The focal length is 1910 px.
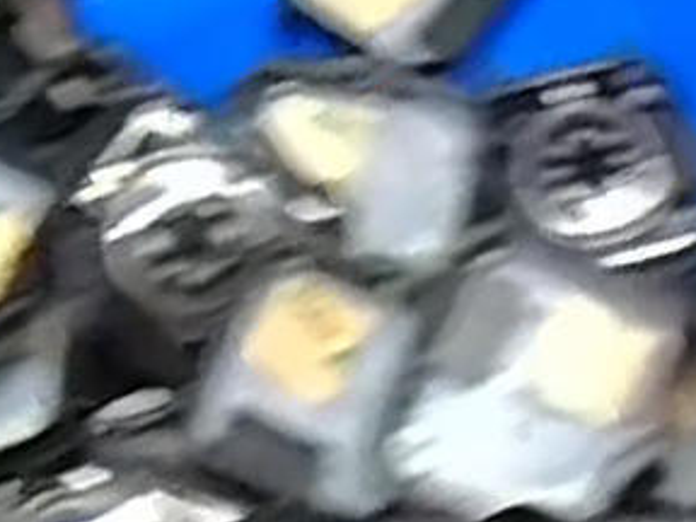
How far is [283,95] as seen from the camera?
32.4cm

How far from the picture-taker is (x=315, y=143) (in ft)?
1.058

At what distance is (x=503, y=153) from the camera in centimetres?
31.3

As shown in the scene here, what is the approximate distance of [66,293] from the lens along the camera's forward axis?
11.04 inches

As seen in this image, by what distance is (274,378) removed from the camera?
0.284 meters

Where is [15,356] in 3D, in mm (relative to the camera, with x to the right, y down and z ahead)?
(-46, 14, 275)

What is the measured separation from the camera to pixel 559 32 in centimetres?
32.8

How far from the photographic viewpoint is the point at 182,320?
291 mm

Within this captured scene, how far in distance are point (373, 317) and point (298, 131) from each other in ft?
0.154

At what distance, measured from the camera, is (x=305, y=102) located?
1.061 ft

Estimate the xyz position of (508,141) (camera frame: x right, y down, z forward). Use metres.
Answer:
(0.026, -0.020, 0.313)

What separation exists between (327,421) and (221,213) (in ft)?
0.116

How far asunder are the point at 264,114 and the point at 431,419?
0.068 metres

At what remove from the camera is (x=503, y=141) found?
0.313 metres

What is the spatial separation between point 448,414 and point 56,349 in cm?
5.7

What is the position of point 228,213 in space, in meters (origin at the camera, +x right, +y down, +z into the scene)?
(-0.018, -0.007, 0.292)

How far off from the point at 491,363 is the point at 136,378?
5.3 cm

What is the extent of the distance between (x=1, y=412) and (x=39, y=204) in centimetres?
3.1
